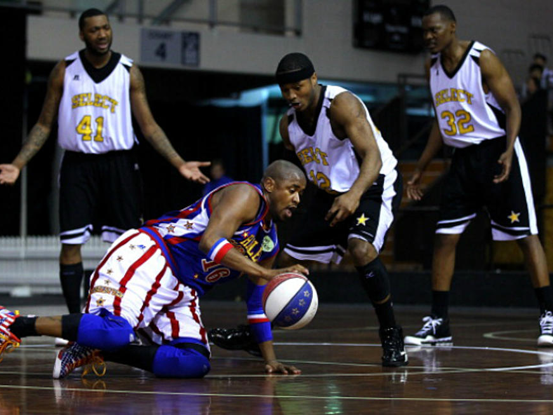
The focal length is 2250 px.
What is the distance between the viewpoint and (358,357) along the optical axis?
13.9 metres

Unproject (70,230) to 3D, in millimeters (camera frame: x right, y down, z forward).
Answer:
(-1431, 159, 15679)

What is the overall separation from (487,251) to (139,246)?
18.0 metres

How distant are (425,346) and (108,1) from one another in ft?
72.8

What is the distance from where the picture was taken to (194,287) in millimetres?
12396

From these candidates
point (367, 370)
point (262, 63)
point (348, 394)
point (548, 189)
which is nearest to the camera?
point (348, 394)

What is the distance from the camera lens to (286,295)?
1135cm

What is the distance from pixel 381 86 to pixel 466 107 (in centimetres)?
2767

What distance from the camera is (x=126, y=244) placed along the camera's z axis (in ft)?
39.6

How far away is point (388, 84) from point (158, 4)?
673 centimetres

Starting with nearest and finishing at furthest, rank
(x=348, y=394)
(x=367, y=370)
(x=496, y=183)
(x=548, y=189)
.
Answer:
(x=348, y=394), (x=367, y=370), (x=496, y=183), (x=548, y=189)

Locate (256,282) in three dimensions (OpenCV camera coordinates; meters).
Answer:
(-0.11, 0.40, 12.18)

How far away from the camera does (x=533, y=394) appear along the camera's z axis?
10.0m

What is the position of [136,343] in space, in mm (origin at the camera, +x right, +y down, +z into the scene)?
(-804, 782, 12980)

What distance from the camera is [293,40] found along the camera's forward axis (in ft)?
134

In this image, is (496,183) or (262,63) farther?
(262,63)

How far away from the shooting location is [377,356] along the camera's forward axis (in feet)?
45.8

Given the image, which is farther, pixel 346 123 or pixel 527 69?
pixel 527 69

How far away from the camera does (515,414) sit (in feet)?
28.5

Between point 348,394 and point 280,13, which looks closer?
point 348,394

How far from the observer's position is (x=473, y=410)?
893 cm

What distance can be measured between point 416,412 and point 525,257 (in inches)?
307

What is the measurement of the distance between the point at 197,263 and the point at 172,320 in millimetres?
361
